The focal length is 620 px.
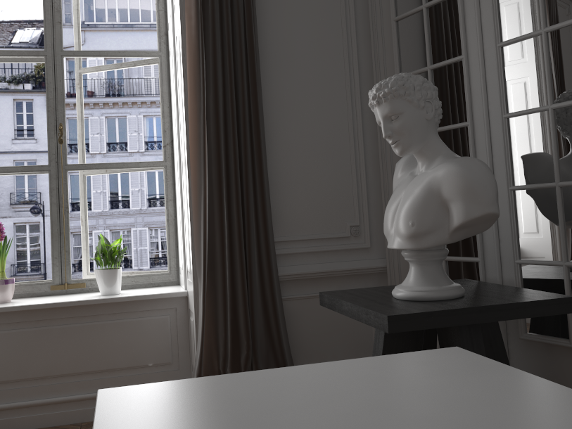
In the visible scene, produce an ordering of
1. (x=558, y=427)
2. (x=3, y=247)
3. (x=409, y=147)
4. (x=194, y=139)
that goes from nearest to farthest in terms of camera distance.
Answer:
(x=558, y=427), (x=409, y=147), (x=194, y=139), (x=3, y=247)

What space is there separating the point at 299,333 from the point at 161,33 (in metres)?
2.13

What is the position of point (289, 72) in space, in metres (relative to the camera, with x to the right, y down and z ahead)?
(0.02, -0.83, 3.59)

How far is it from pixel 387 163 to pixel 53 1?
7.72ft

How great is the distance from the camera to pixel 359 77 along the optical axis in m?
3.68

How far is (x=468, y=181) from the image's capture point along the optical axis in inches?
90.3

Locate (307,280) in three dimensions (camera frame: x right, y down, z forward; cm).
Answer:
(12, 38, 360)

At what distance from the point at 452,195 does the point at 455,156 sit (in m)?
0.20

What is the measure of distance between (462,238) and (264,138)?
1444mm

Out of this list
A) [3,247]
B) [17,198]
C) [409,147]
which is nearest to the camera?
[409,147]

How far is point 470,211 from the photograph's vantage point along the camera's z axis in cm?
229

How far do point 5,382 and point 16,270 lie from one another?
3209 mm

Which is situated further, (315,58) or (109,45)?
(109,45)

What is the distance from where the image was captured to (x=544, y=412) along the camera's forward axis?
112 centimetres

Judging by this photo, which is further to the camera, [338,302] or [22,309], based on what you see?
[22,309]

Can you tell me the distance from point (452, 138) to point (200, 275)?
1.49 metres

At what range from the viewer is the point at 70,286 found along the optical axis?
153 inches

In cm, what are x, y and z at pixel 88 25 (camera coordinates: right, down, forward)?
(-218, -208, 669)

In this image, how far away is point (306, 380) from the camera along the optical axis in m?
1.40

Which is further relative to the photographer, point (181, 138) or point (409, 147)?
point (181, 138)

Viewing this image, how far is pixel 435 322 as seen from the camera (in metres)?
2.21

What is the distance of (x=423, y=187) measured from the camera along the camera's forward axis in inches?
95.4

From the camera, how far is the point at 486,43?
9.62 ft
